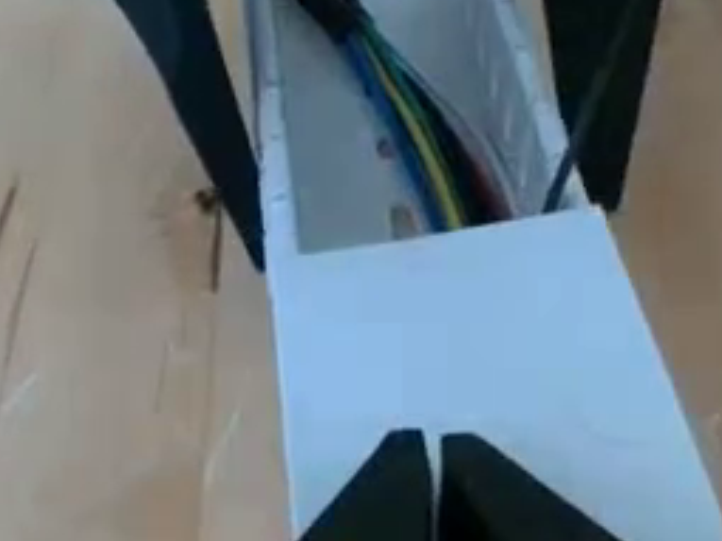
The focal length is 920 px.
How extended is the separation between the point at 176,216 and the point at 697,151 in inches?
4.46

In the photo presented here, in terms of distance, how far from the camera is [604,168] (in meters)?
0.165

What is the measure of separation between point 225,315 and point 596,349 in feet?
0.306

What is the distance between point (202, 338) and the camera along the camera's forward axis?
179 millimetres

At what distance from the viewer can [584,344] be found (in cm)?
10.7

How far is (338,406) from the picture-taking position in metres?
0.104

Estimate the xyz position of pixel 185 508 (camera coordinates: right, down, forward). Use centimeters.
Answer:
(-3.0, 4.1, 15.6)

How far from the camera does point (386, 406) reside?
10.4 cm

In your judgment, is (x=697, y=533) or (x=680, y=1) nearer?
(x=697, y=533)

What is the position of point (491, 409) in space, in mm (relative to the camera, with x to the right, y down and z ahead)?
(15, 16, 103)

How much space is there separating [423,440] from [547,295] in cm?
2.4

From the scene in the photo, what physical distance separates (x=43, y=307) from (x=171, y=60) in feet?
0.218

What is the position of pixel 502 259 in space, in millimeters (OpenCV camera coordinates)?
(18, -1, 116)

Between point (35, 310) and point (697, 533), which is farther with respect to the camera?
point (35, 310)

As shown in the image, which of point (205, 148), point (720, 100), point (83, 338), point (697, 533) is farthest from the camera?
point (720, 100)

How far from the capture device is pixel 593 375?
0.342 feet

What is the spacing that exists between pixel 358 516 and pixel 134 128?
160 millimetres

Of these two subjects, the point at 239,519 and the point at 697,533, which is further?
the point at 239,519

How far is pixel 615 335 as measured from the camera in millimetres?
107

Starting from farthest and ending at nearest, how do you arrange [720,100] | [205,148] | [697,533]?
[720,100], [205,148], [697,533]

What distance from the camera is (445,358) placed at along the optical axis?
0.107 meters

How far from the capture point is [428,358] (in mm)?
107

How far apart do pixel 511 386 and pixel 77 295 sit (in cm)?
11.4
